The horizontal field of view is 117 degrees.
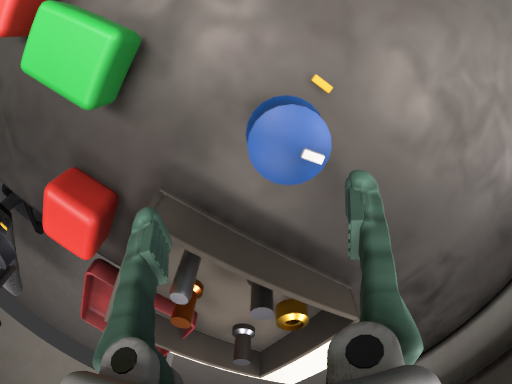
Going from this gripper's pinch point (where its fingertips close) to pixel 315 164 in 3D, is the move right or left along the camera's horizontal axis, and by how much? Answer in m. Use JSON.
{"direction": "right", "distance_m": 0.039}

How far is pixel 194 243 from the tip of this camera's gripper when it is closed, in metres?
0.059

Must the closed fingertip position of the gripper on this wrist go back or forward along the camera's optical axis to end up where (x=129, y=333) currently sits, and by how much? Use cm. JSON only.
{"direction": "back", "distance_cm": 7.0}

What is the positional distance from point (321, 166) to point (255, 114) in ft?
0.185

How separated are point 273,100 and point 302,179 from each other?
5.6cm

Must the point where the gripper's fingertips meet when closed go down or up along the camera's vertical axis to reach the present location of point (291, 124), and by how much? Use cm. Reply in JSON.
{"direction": "up", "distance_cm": 4.9}

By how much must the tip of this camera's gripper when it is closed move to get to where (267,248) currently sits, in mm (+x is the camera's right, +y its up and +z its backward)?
(13, -40, -83)

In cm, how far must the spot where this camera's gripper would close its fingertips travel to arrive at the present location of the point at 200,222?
7.1

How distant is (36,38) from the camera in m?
0.104

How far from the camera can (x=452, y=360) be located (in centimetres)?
29.5

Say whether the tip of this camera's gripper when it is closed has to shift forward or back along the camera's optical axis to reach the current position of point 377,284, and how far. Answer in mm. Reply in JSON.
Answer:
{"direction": "back", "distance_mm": 70}

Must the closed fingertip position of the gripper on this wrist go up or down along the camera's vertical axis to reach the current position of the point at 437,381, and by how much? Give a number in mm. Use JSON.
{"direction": "down", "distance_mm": 23}

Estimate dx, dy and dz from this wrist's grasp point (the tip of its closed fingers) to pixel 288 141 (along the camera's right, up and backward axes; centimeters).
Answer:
(2.1, 4.0, -0.9)

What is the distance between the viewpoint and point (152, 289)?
0.325 feet

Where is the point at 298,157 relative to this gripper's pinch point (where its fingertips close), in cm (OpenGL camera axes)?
(2.8, 3.1, -1.3)

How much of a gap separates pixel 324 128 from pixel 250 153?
0.155 ft

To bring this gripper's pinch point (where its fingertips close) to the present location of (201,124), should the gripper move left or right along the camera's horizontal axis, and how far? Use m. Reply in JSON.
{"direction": "left", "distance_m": 0.038}

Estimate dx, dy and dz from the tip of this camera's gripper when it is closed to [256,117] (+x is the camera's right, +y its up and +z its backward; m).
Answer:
(0.003, 0.057, -0.016)

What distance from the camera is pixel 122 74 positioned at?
0.147 metres

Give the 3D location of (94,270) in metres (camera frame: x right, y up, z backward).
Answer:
(-0.176, -0.085, -0.224)
